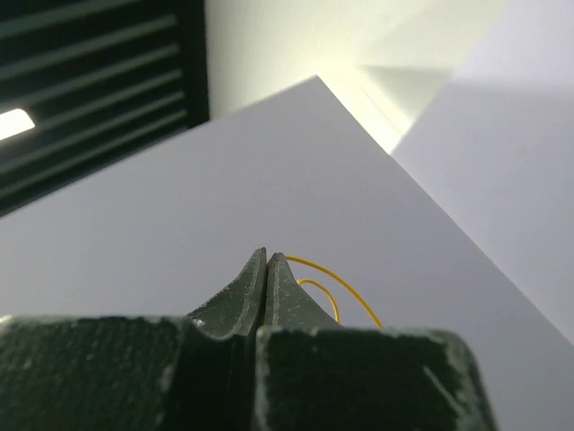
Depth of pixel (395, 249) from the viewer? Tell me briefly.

It's 83.7 cm away.

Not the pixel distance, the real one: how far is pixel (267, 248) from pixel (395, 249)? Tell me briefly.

That's roughly 30.7 cm.

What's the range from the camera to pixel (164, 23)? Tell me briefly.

I'd estimate 146.2 cm.

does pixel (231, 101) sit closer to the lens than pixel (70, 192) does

no

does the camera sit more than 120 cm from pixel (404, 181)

no

